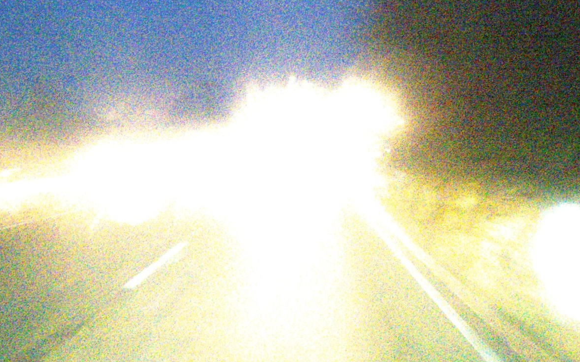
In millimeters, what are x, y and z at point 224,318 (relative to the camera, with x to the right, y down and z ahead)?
(-598, 1194, 7326)

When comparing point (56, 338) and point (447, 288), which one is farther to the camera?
point (447, 288)

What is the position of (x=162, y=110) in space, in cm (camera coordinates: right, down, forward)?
(-402, -214, 2529)

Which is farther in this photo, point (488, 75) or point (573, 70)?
point (488, 75)

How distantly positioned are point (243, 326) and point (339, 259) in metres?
4.44

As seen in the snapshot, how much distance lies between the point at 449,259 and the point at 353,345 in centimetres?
439

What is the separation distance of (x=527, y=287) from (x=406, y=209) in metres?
10.2

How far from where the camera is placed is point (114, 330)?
686cm

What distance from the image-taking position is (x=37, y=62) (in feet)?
80.5

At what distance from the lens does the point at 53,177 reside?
81.3 ft

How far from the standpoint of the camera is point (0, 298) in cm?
822

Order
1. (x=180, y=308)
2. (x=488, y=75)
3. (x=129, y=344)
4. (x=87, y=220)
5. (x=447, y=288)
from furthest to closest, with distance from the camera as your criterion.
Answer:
(x=87, y=220) → (x=488, y=75) → (x=447, y=288) → (x=180, y=308) → (x=129, y=344)

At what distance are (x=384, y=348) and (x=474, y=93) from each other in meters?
14.1

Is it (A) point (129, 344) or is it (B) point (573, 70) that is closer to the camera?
(A) point (129, 344)

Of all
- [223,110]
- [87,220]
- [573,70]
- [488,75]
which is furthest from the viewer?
[223,110]

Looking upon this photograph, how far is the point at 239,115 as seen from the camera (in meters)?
53.0

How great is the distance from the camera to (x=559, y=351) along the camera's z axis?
21.0 feet

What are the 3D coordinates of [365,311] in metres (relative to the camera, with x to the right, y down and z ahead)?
(0.73, 1.19, 7.66)

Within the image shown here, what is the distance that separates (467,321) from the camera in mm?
7405

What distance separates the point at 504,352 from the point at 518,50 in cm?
1208

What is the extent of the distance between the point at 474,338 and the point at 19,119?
67.2 ft

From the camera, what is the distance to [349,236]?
14418 mm

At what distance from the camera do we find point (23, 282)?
924 cm
